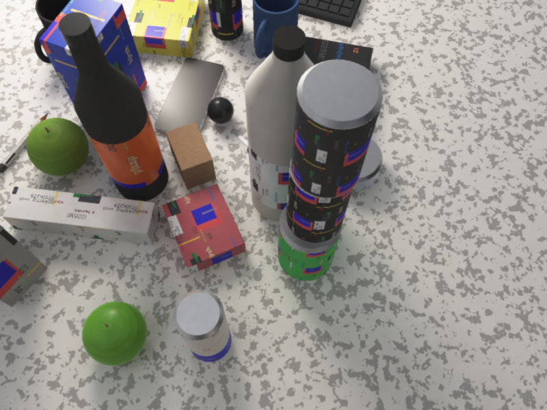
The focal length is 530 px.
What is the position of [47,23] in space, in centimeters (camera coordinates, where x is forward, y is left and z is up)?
(79.0, 33.4, 26.9)

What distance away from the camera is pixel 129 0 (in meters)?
0.931

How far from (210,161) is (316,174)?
0.963 ft

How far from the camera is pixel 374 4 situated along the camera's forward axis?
0.931 metres

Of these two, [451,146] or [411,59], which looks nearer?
[451,146]

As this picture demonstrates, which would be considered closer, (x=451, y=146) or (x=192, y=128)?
(x=192, y=128)

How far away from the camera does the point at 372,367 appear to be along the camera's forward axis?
66.0cm

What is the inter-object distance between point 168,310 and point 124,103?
27.0 centimetres

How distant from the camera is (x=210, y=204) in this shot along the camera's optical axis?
72.5 centimetres

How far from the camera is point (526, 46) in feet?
2.927

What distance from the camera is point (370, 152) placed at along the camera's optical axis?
75.6 cm

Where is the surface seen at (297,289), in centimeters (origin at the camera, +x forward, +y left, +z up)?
(70.3, -3.1, -11.1)

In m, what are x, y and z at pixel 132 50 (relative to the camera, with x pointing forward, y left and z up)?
(0.771, 0.204, 0.222)

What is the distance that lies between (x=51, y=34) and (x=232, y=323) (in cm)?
43.4

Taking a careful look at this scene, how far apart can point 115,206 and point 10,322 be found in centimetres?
19.7

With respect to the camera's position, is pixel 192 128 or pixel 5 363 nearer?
pixel 5 363

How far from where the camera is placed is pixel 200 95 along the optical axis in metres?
0.832

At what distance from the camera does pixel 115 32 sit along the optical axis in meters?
0.712

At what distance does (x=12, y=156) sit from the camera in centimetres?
78.0

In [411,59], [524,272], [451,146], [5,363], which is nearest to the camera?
[5,363]

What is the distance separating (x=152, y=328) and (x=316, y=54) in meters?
0.480

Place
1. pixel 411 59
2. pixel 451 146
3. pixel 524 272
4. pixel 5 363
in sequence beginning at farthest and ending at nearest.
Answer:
pixel 411 59 → pixel 451 146 → pixel 524 272 → pixel 5 363

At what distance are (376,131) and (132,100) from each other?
0.383m
